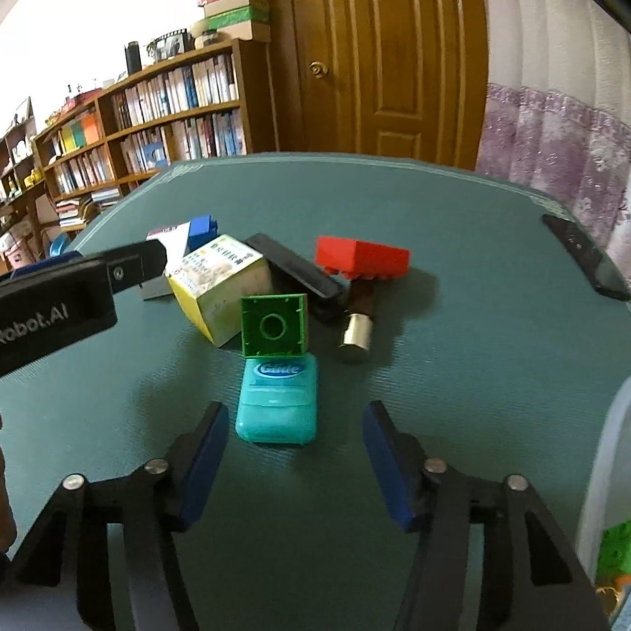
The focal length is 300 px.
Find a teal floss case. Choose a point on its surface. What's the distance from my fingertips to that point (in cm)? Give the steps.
Where the fingertips would meet: at (297, 414), depth ≈ 12.9 cm
Teal floss case: at (277, 404), depth ≈ 14.4 cm
Forward = object depth - fingertip depth = 14.4 - 12.9 = 1.5 cm
Right of the fingertips ≈ -1.0 cm
Down from the fingertips ≈ -0.1 cm
Straight-line distance = sqrt(forward^2 + right^2 + down^2) = sqrt(1.5^2 + (-1.0)^2 + (-0.1)^2) = 1.8 cm
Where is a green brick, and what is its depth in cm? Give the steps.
Position in the image: (274, 323)
Opposite edges: (242, 327), (308, 325)
Apparent size = sqrt((308 - 242)^2 + (327 - 325)^2) = 66 px
True size ≈ 3.4 cm
Distance = focal length * true size / apparent size = 300 * 3.4 / 66 = 15.5 cm
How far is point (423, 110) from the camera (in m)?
0.838
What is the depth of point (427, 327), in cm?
18.5
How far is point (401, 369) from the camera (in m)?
0.167
